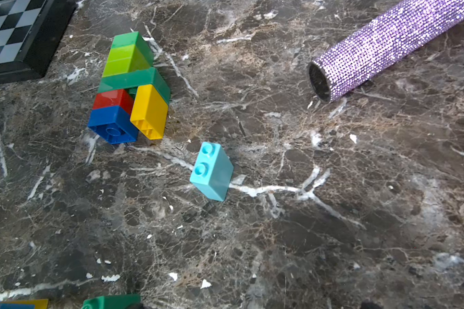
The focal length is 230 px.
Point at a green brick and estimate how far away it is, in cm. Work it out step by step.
Location: (143, 77)
Edges: (105, 77), (168, 87)
Span in pixels = √((168 - 105)² + (87 - 77)²) = 64 px
Actual span ≈ 6.5 cm
Depth = focal length · actual span / span in pixels = 230 · 6.5 / 64 = 23.4 cm
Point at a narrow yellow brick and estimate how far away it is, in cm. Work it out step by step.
Location: (150, 105)
Edges: (133, 108), (167, 115)
Span in pixels = √((167 - 133)² + (115 - 108)²) = 35 px
Actual span ≈ 3.4 cm
Depth = focal length · actual span / span in pixels = 230 · 3.4 / 35 = 22.3 cm
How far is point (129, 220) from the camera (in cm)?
21.3
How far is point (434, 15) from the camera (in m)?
0.18
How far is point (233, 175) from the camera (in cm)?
20.8
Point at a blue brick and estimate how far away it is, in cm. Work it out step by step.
Location: (109, 123)
Edges: (89, 128), (131, 122)
Span in pixels = √((131 - 89)² + (128 - 122)²) = 42 px
Actual span ≈ 4.0 cm
Depth = focal length · actual span / span in pixels = 230 · 4.0 / 42 = 21.9 cm
